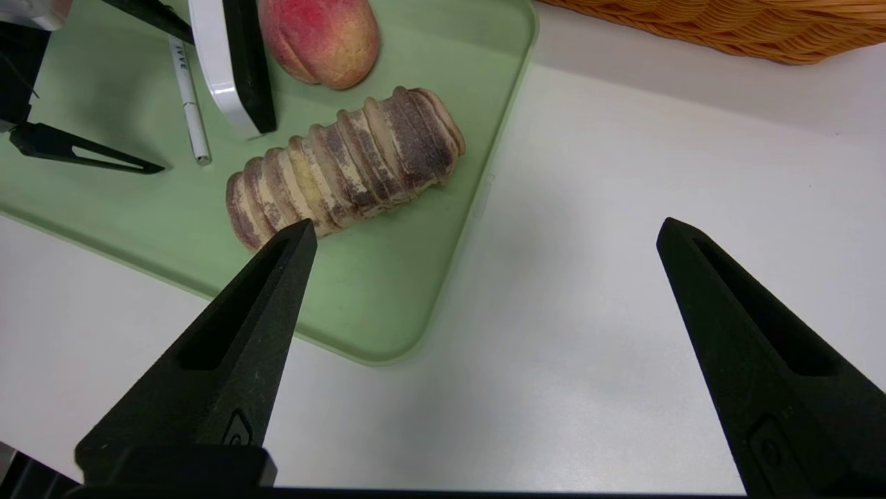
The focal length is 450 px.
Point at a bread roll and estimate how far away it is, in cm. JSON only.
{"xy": [346, 163], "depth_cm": 26.2}
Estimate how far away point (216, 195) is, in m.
0.316
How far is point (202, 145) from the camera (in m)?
0.321
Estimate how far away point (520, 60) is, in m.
0.305
